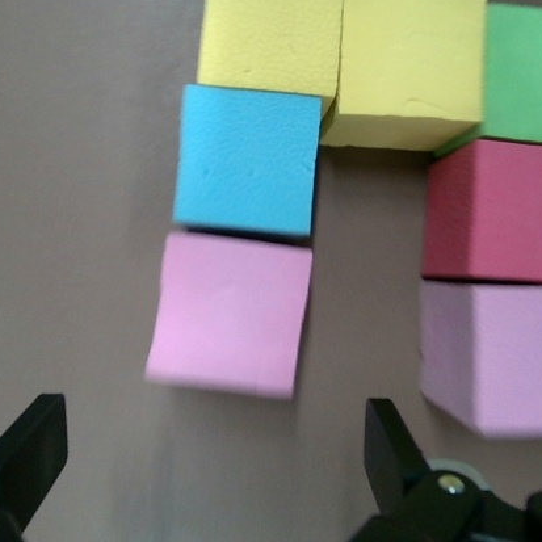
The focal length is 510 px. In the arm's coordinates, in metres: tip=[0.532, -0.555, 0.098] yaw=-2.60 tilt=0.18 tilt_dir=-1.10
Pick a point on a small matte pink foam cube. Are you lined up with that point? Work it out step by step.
Small matte pink foam cube: at (521, 358)
Going straight down, the gripper lands at: (223, 393)
Error right in the picture ≈ 0.125 m
Error up in the picture ≈ 0.011 m
Picture right, in the arm's axes = (cos(yaw), sin(yaw)) = (cos(-2.60), sin(-2.60)) = (-0.857, -0.516)
Picture up, in the arm's axes = (-sin(yaw), cos(yaw)) = (0.516, -0.857)
Move = error right * picture right + error up * picture up = 0.125 * (-0.857, -0.516) + 0.011 * (0.516, -0.857) = (-0.101, -0.074) m
Target = tip + move = (0.532, -0.555) + (-0.101, -0.074) = (0.431, -0.629) m
Length of the move = sqrt((-0.101)^2 + (-0.074)^2) = 0.125 m
Lined up (within 0.02 m)? 0.125 >= 0.02, so no
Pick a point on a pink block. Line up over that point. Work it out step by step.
Pink block: at (517, 213)
Going straight down, the gripper lands at: (223, 393)
Error right in the picture ≈ 0.128 m
Error up in the picture ≈ 0.073 m
Picture right, in the arm's axes = (cos(yaw), sin(yaw)) = (cos(-2.60), sin(-2.60)) = (-0.857, -0.516)
Picture up, in the arm's axes = (-sin(yaw), cos(yaw)) = (0.516, -0.857)
Move = error right * picture right + error up * picture up = 0.128 * (-0.857, -0.516) + 0.073 * (0.516, -0.857) = (-0.072, -0.129) m
Target = tip + move = (0.532, -0.555) + (-0.072, -0.129) = (0.460, -0.684) m
Length of the move = sqrt((-0.072)^2 + (-0.129)^2) = 0.148 m
Lined up before moving (within 0.02 m)? 0.148 >= 0.02, so no
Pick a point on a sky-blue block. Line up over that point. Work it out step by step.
Sky-blue block: at (250, 142)
Going straight down, the gripper lands at: (223, 393)
Error right in the picture ≈ 0.013 m
Error up in the picture ≈ 0.104 m
Picture right, in the arm's axes = (cos(yaw), sin(yaw)) = (cos(-2.60), sin(-2.60)) = (-0.857, -0.516)
Picture up, in the arm's axes = (-sin(yaw), cos(yaw)) = (0.516, -0.857)
Move = error right * picture right + error up * picture up = 0.013 * (-0.857, -0.516) + 0.104 * (0.516, -0.857) = (0.043, -0.096) m
Target = tip + move = (0.532, -0.555) + (0.043, -0.096) = (0.575, -0.651) m
Length of the move = sqrt(0.043^2 + (-0.096)^2) = 0.105 m
Lined up before moving (within 0.02 m)? 0.105 >= 0.02, so no
